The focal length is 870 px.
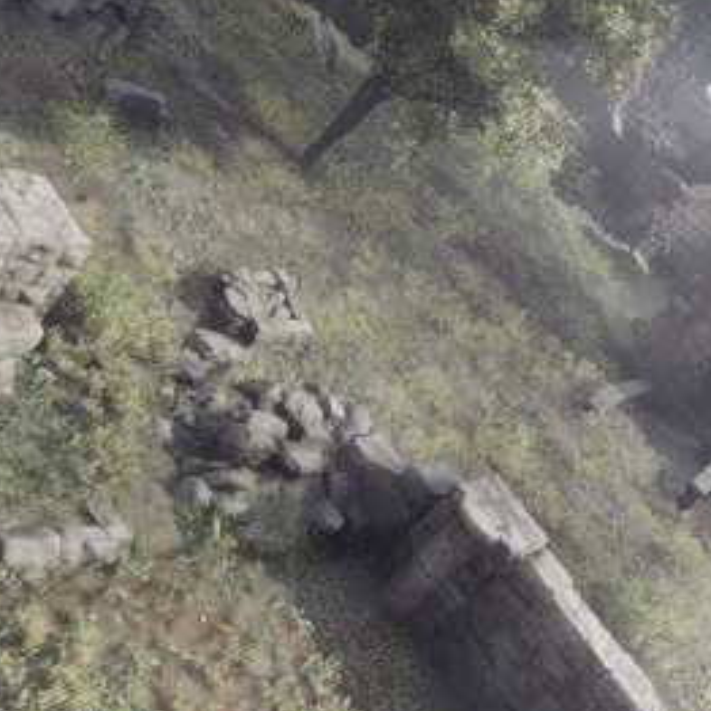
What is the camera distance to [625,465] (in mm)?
19501

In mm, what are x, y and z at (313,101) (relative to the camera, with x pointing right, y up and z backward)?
(-927, 7027, -24750)

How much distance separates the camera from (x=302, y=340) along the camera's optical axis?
15450 mm

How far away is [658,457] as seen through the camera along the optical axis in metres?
22.5

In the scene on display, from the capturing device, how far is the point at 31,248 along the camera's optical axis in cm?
1058

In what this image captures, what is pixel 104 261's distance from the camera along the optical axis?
46.4 feet

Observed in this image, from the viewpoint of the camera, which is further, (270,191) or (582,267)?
(582,267)

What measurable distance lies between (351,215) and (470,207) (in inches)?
223

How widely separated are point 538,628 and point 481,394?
7.61m

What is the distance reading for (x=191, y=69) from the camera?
20.5m

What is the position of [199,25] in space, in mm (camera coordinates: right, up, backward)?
(-3527, 8008, -22264)

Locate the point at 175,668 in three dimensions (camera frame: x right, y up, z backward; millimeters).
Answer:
(-1835, -3393, -9929)

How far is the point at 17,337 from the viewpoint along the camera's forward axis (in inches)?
427

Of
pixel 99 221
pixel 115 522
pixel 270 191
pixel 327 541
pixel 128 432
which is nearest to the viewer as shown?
pixel 115 522

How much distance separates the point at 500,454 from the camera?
17.7 m

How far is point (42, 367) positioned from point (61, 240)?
76.3 inches

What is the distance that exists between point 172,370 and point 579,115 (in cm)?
3760

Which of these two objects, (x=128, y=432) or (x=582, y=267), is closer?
(x=128, y=432)

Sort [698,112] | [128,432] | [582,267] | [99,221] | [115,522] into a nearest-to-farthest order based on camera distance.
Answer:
[115,522], [128,432], [99,221], [582,267], [698,112]

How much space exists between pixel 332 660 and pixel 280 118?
556 inches

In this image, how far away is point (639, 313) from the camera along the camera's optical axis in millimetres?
32956

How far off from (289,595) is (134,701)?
2692 mm

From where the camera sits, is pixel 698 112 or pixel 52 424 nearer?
pixel 52 424
